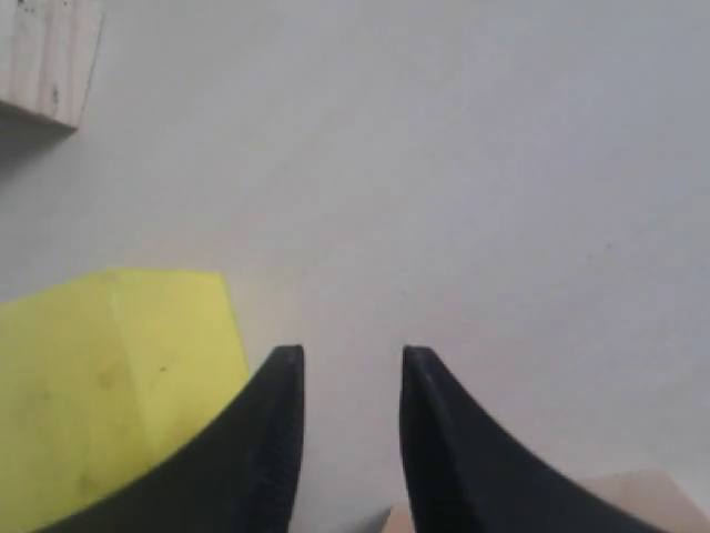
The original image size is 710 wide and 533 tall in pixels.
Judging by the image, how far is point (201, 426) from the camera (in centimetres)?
14.3

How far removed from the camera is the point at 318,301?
0.595 feet

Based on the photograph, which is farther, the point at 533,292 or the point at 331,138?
the point at 331,138

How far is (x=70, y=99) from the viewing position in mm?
204

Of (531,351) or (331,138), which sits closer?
(531,351)

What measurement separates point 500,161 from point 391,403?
8.4cm

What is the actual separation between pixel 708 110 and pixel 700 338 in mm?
65

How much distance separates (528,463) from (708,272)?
11.2 centimetres

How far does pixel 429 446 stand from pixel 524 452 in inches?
0.66

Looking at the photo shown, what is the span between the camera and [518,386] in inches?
6.46

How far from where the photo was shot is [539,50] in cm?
17.3

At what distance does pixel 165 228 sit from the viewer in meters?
0.20

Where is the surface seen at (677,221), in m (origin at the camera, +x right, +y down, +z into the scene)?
(0.093, -0.006, 0.158)

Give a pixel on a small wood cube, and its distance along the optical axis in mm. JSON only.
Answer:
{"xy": [44, 57], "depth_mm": 190}

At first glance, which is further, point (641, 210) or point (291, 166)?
point (291, 166)

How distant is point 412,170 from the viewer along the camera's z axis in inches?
7.02

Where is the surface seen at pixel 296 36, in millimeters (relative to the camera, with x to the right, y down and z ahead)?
(-20, -72, 193)

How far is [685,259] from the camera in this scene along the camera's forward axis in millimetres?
157

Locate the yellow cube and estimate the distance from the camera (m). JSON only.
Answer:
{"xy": [100, 388], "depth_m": 0.131}
